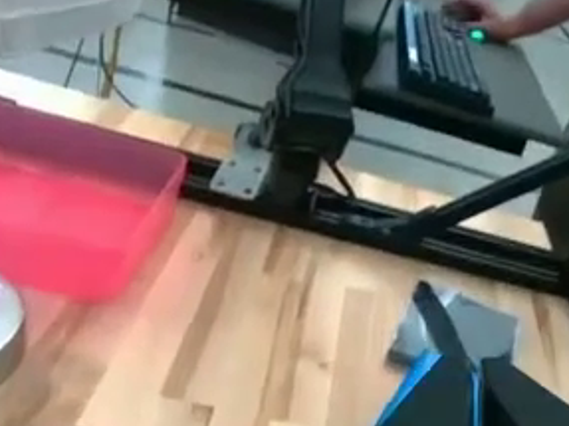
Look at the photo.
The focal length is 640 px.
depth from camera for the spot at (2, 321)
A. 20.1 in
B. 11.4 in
A
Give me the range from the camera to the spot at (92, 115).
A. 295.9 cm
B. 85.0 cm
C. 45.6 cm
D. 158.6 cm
B
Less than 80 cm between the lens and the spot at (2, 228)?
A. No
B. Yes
B
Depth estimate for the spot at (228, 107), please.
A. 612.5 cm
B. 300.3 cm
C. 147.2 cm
B
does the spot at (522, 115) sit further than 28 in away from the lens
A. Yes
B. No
A
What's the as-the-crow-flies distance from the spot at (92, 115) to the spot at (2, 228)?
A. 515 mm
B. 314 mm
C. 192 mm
B
